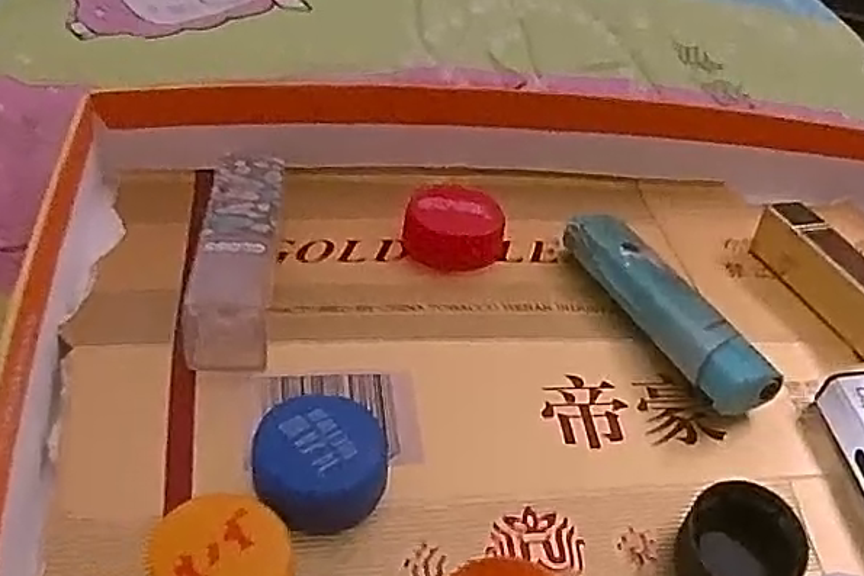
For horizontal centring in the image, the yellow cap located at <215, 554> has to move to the right.
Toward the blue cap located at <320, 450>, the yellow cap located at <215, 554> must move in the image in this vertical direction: up.
